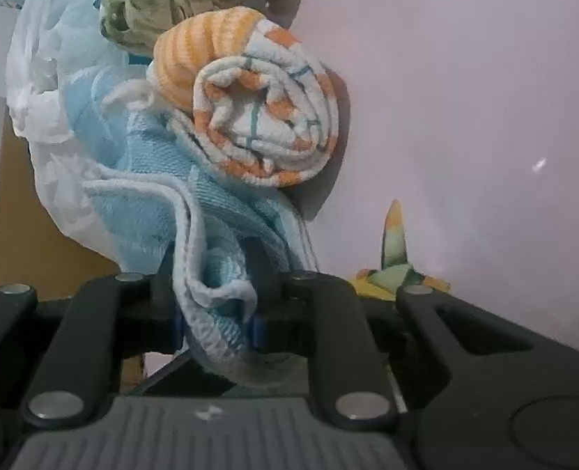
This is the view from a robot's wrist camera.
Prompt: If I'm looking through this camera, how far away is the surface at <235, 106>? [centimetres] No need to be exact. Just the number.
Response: 17

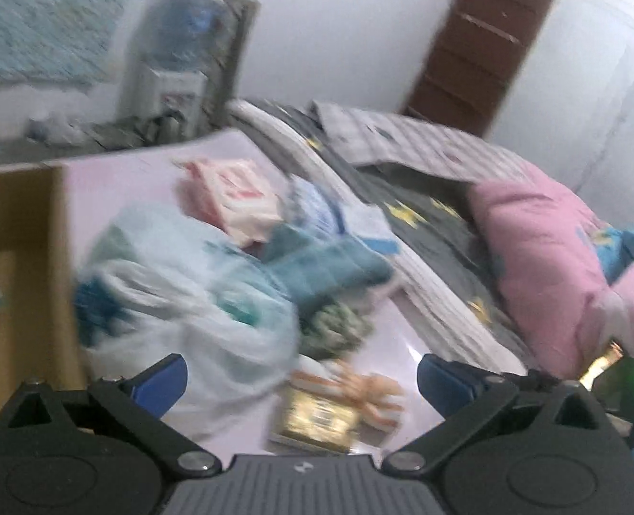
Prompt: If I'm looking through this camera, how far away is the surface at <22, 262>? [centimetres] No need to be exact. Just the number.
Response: 32

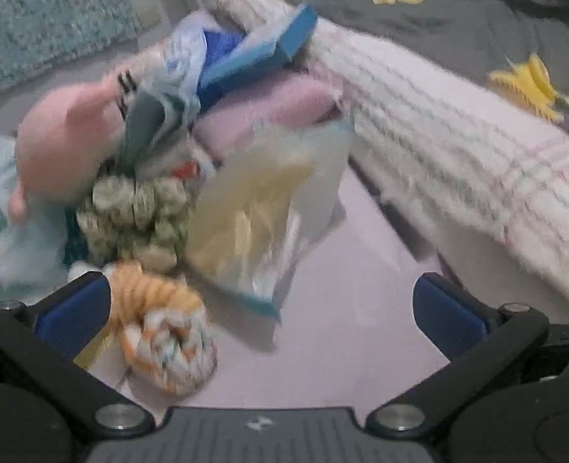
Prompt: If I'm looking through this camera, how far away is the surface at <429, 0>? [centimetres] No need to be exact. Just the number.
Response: 40

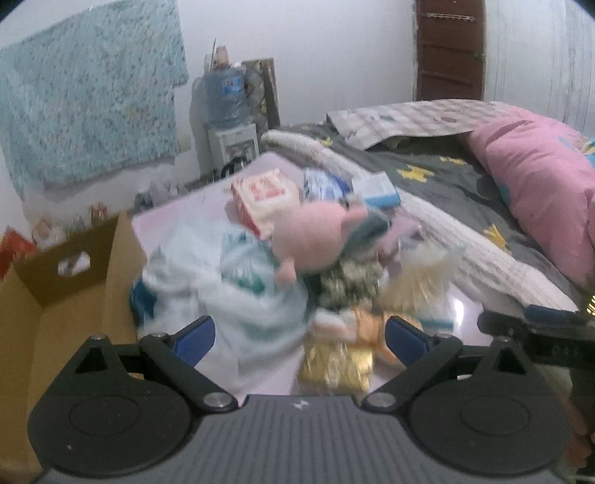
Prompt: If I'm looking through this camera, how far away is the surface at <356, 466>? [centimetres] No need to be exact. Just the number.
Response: 4

